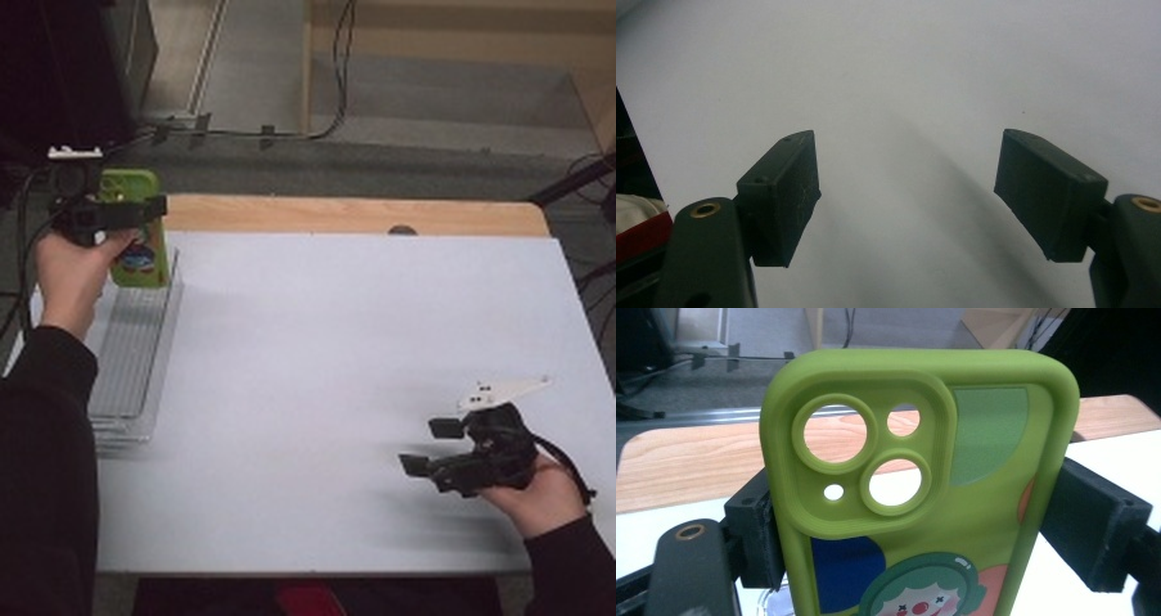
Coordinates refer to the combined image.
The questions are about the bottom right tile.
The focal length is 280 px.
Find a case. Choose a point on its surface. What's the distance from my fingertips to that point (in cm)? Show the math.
Where the fingertips would meet: pixel (913, 466), depth: about 11.2 cm
Case: pixel (951, 500), depth: about 7.0 cm
Forward = object depth - fingertip depth = 7.0 - 11.2 = -4.2 cm
Right of the fingertips: about 0.6 cm
Down from the fingertips: about 0.8 cm
Distance = sqrt(forward^2 + right^2 + down^2) = sqrt((-4.2)^2 + 0.6^2 + 0.8^2) = 4.3 cm
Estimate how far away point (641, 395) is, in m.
1.133
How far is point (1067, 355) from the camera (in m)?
1.296
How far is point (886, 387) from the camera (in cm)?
5.4
